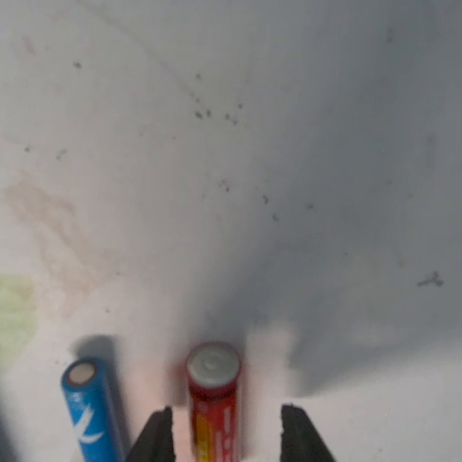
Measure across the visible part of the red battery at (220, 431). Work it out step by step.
Real span ≈ 1.2 cm
Endpoints: (191, 431), (239, 431)
Apparent span = 239 − 191 = 48 px
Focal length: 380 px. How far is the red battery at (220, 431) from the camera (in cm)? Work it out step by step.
Distance from the camera = focal length × real span / apparent span = 380 × 1.2 / 48 = 9.5 cm
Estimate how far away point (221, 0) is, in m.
0.06
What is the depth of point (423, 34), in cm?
6.7
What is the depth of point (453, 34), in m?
0.07
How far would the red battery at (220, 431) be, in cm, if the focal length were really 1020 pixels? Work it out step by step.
Distance from the camera = focal length × real span / apparent span = 1020 × 1.2 / 48 = 25.5 cm
